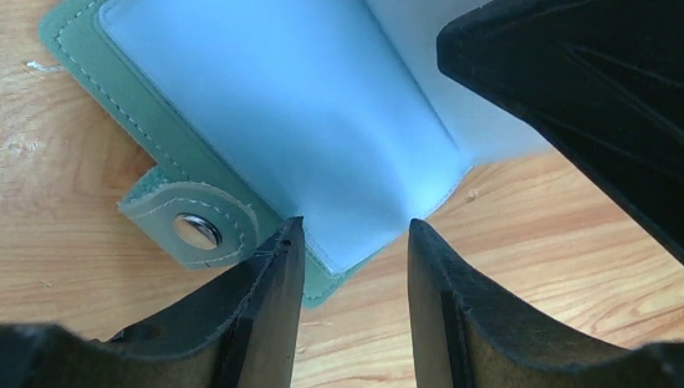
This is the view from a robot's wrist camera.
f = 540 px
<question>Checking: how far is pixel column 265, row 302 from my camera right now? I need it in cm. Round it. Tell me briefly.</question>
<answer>Approximately 9 centimeters.</answer>
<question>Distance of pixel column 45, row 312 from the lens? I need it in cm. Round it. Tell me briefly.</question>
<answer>Looks like 14 centimeters.</answer>
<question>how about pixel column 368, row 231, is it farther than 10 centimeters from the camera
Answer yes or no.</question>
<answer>yes</answer>
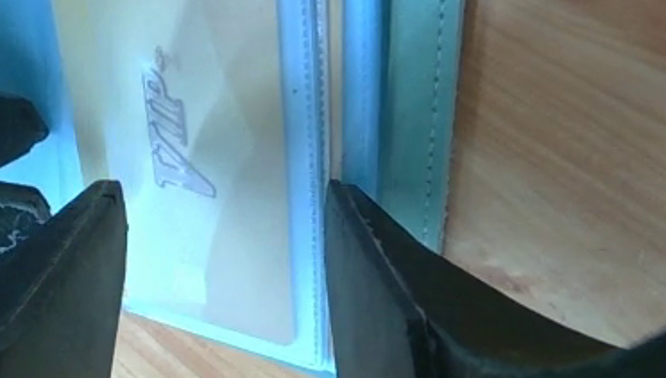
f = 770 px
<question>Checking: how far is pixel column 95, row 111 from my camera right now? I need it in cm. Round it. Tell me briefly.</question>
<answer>Approximately 17 centimeters.</answer>
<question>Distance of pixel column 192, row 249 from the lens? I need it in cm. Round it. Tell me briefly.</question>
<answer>Looks like 17 centimeters.</answer>
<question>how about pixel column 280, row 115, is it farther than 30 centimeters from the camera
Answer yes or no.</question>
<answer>no</answer>
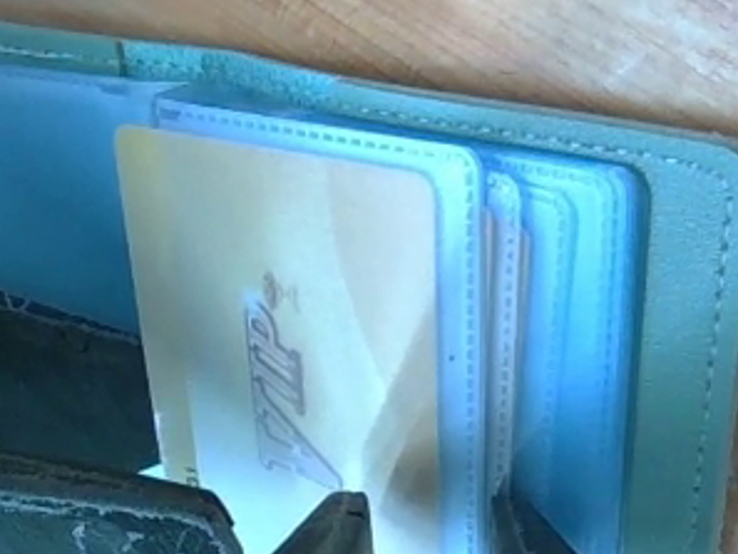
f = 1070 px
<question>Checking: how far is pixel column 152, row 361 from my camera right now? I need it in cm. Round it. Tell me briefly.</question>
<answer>Approximately 17 centimeters.</answer>
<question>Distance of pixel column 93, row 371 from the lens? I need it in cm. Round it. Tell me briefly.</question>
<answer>Looks like 18 centimeters.</answer>
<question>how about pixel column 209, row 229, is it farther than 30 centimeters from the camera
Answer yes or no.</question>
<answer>no</answer>
